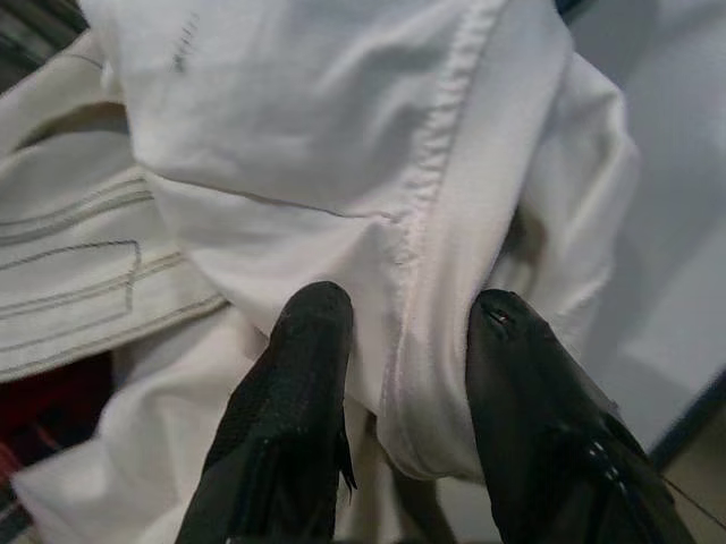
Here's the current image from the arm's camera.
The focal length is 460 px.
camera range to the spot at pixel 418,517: 10.4 cm
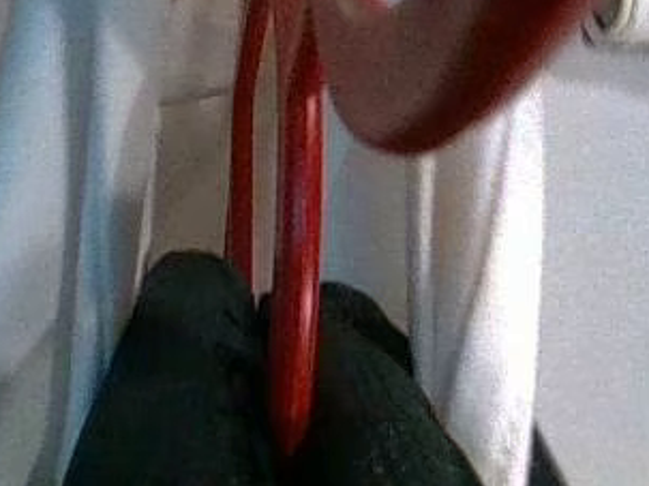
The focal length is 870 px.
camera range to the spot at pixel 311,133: 7.5 cm
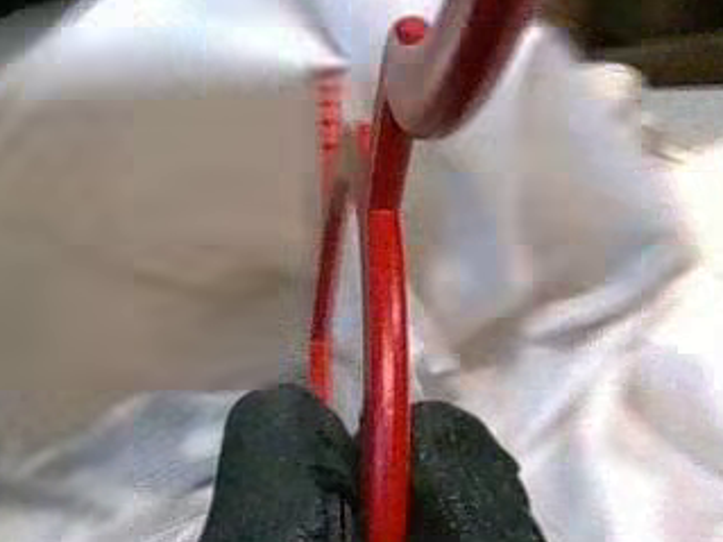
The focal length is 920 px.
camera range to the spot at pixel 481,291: 29.5 cm
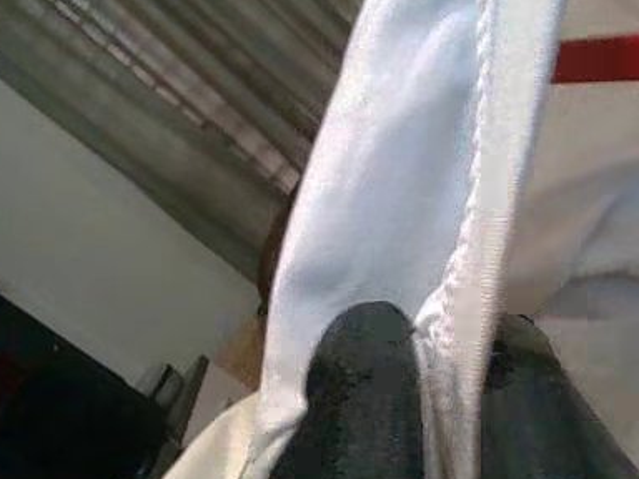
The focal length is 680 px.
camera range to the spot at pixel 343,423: 6.7 cm
